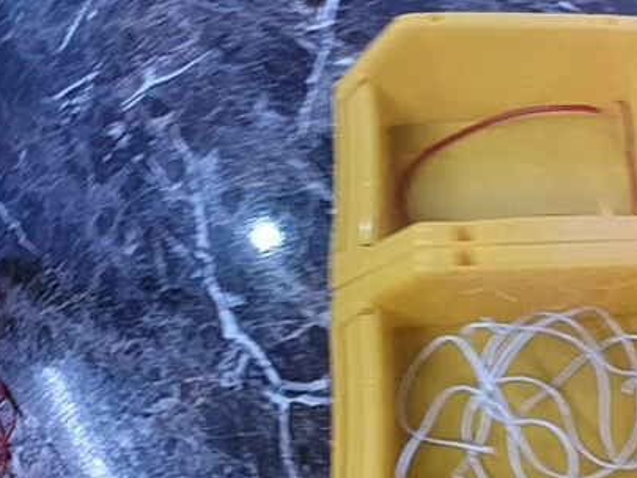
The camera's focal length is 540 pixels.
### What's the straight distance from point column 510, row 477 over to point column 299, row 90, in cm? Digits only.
25.2

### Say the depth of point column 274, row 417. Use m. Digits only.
0.255

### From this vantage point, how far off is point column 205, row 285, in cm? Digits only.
28.9

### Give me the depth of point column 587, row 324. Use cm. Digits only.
23.5

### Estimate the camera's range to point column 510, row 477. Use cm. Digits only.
21.9

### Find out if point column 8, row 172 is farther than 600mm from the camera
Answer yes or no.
no

